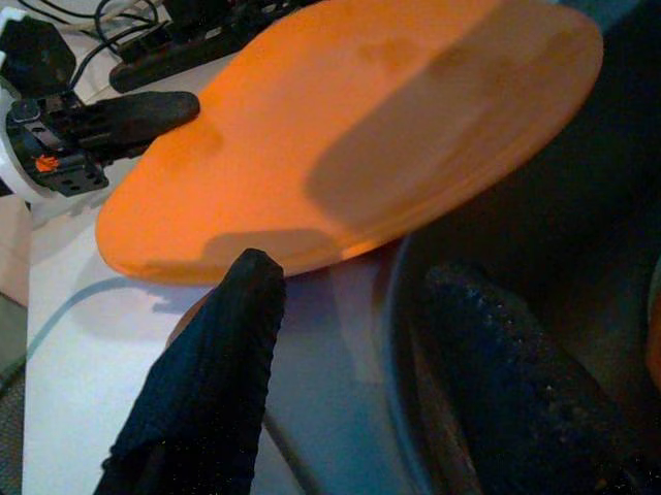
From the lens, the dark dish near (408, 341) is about 12.4 cm away.
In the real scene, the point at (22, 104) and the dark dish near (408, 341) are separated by 26.0 cm, point to point.
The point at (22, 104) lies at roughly 24.4 cm from the camera.
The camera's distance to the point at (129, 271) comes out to 18.5 cm.
